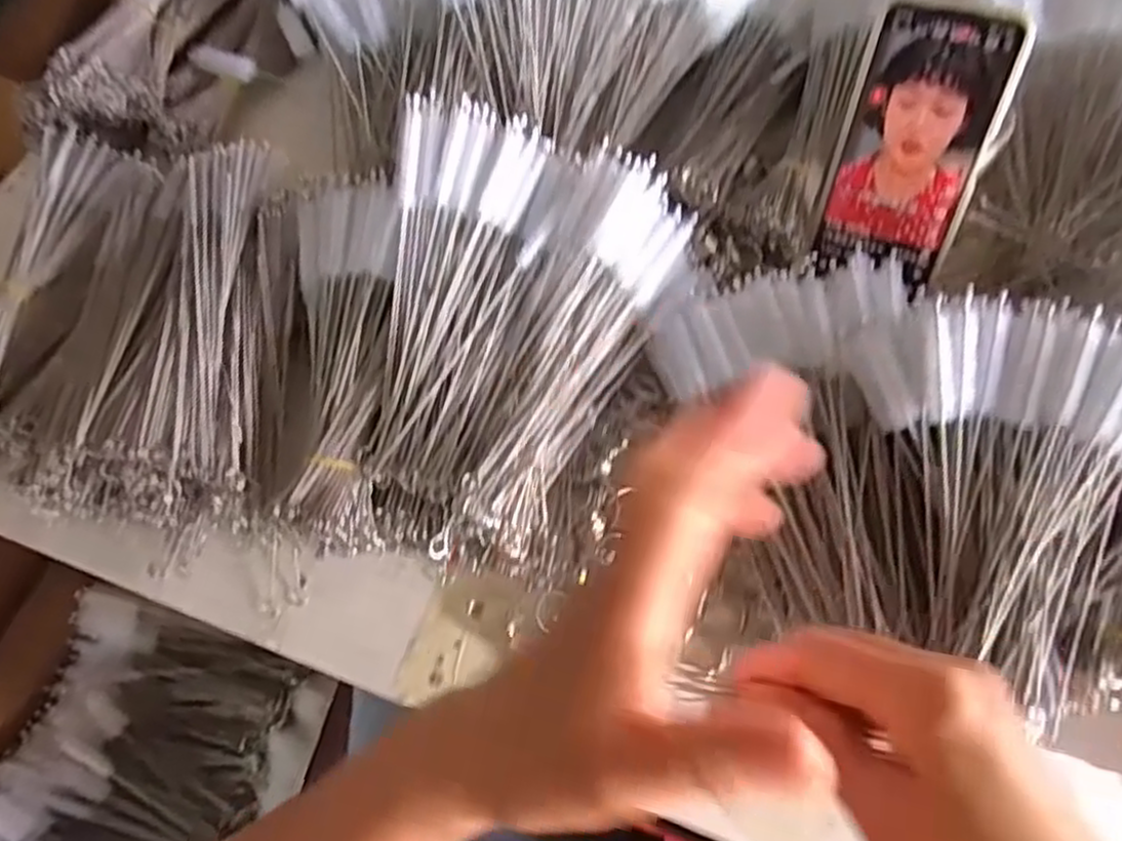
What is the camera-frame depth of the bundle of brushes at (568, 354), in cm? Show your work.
Edge pixels: (629, 155), (522, 556)
Actual size parallel to the image plane ≈ 22.9 cm
Size in the image = √((629 − 522)² + (556 − 155)²) = 415 px
Focal length ≈ 770 px
Depth = focal length × actual size ÷ size in the image = 770 × 22.9 ÷ 415 = 42.5 cm
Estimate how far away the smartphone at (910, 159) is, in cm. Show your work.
Edge pixels: (998, 7), (908, 281)
Actual size parallel to the image plane ≈ 16.7 cm
Size in the image = √((998 − 908)² + (281 − 7)²) = 288 px
Depth = focal length × actual size ÷ size in the image = 770 × 16.7 ÷ 288 = 44.6 cm
